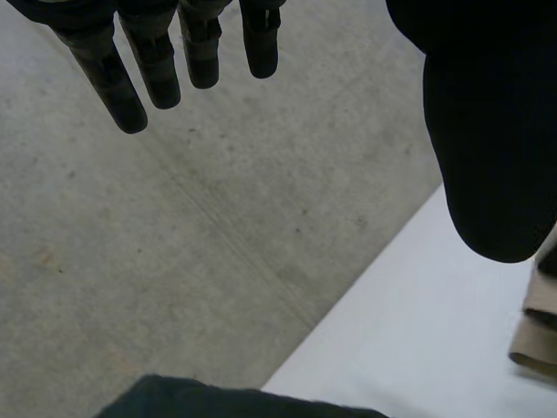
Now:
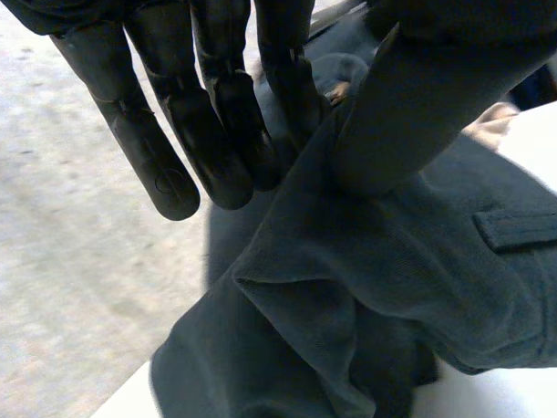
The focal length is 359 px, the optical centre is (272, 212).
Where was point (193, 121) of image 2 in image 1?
moved
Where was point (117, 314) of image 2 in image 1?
[282, 280]
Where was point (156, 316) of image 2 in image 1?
[318, 282]
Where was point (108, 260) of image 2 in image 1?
[268, 227]
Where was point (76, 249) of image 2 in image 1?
[240, 218]
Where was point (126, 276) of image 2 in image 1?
[286, 242]
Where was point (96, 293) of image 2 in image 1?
[261, 259]
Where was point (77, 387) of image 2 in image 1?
[254, 350]
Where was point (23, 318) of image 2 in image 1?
[203, 283]
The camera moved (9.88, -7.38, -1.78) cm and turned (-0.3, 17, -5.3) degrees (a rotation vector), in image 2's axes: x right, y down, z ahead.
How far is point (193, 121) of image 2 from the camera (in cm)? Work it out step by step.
Match in image 1: it moved, so can't triangulate
Depth ≈ 13.1 cm
